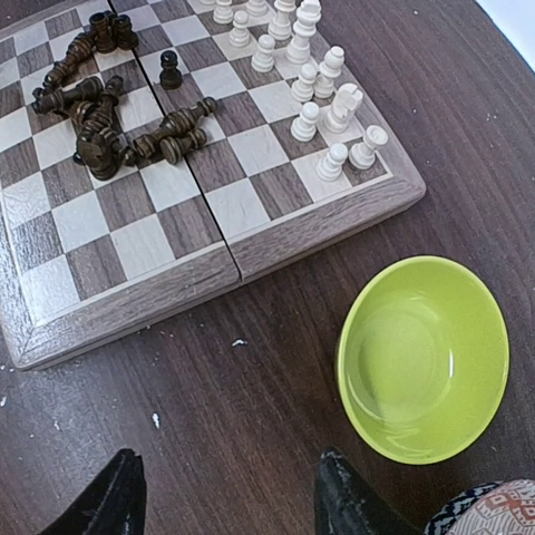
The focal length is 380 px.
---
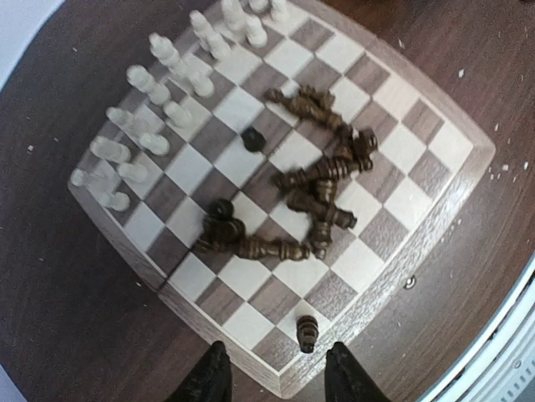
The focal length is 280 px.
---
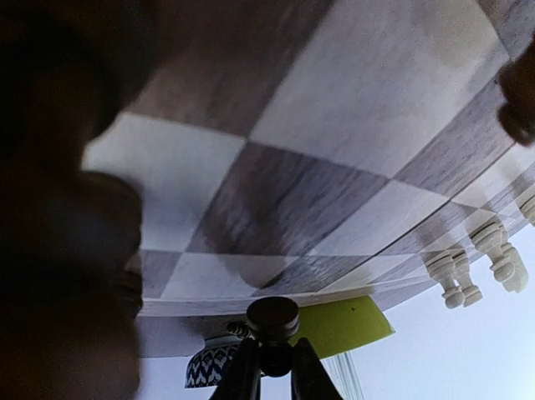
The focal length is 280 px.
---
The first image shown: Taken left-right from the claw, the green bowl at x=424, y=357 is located 126 mm right.
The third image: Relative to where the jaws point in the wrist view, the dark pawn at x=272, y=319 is 24 mm up.
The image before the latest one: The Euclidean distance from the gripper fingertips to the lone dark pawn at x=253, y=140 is 148 mm.
